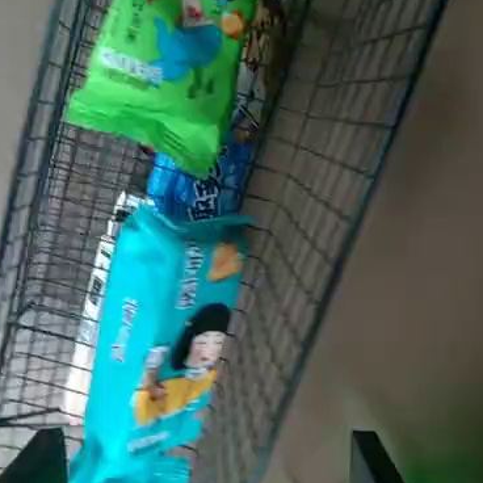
Compared to the green snack bag at x=173, y=46, which way vertically is the long light blue snack bag at x=162, y=361 in the image, down or up?
Down.
Answer left or right: which side of the hand is the long light blue snack bag at x=162, y=361 on in the photo?
Left.
From the camera's view, does the gripper sit left or right of the green snack bag at x=173, y=46?
Right.
Is advancing the gripper 70 millimeters too little to take its fingertips up to the long light blue snack bag at x=162, y=361?
No.
